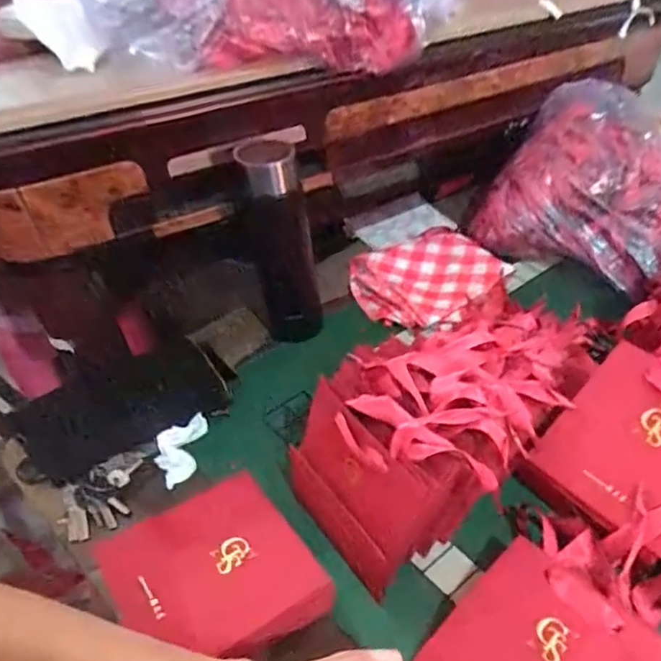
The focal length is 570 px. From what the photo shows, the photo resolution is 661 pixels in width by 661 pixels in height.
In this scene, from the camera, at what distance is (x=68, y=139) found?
0.542m

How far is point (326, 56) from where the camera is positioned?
1.974 ft

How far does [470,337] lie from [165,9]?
369 millimetres

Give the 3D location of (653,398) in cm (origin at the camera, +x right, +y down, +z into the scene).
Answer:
(28.0, 6.0, 45.6)

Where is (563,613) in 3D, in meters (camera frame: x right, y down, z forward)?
(0.180, 0.217, 0.385)

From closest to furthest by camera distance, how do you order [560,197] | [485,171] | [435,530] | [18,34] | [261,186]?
[435,530] < [261,186] < [18,34] < [560,197] < [485,171]

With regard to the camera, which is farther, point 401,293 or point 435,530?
point 401,293

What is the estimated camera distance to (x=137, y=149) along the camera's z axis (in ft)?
1.843

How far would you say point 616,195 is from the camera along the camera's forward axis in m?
0.719

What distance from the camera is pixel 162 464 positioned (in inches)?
21.68

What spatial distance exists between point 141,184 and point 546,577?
49.7cm

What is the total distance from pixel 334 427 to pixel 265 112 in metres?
0.331

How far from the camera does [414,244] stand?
0.761 meters

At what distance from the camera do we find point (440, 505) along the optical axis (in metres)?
0.439

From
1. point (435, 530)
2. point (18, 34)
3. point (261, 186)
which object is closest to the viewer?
point (435, 530)

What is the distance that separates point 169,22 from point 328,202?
0.778 feet

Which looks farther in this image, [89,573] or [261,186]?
[261,186]

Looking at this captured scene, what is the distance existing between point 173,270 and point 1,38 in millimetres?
248

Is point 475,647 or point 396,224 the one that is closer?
point 475,647

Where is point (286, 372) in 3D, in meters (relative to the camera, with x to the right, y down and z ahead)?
(-0.056, 0.068, 0.824)

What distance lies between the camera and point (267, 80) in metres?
0.600

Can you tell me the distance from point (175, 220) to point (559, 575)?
1.595ft

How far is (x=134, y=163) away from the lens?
56.4 centimetres
